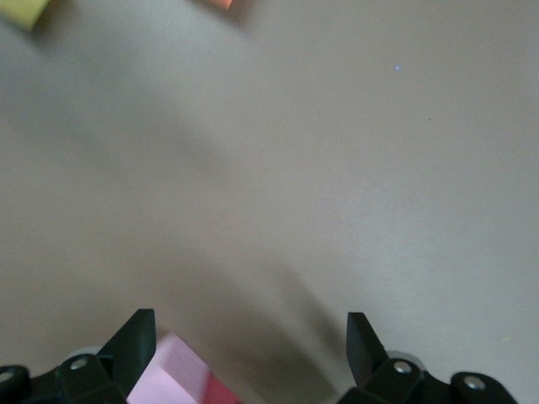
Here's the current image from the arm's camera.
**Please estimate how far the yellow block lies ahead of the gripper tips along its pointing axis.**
16.1 cm.

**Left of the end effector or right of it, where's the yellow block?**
Left.

